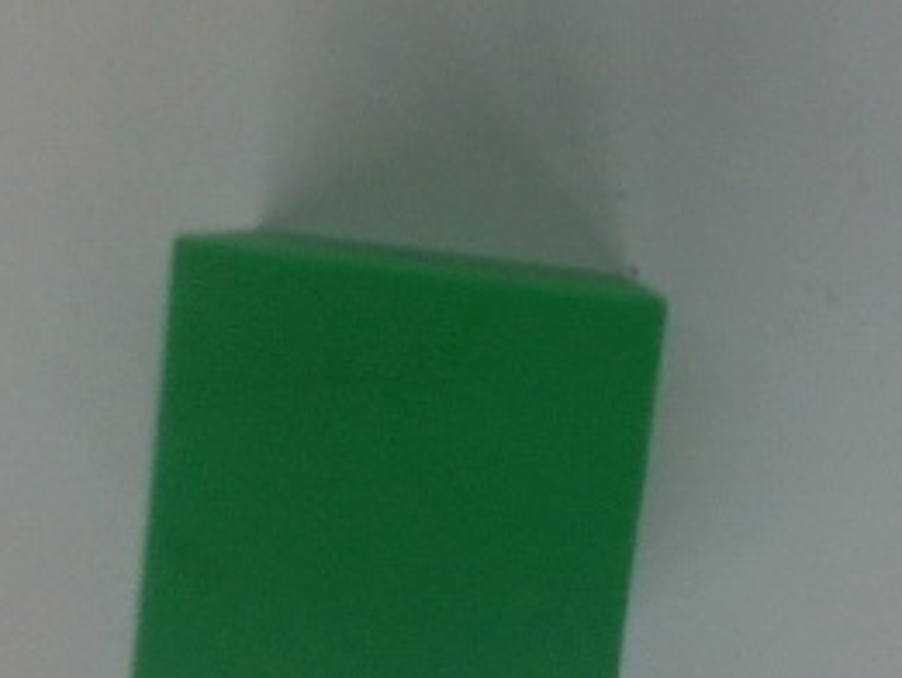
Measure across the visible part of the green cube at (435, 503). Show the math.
Actual span ≈ 4.9 cm
Edges: (154, 472), (638, 527)
Span in the image = sqrt((638 - 154)^2 + (527 - 472)^2) = 487 px
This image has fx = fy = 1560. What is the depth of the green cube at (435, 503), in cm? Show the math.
Depth = focal length * actual span / span in the image = 1560 * 4.9 / 487 = 15.7 cm
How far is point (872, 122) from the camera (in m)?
0.204
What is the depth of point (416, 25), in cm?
20.1
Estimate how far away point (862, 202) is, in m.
0.205
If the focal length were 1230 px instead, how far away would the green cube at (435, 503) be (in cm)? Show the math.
Depth = focal length * actual span / span in the image = 1230 * 4.9 / 487 = 12.4 cm
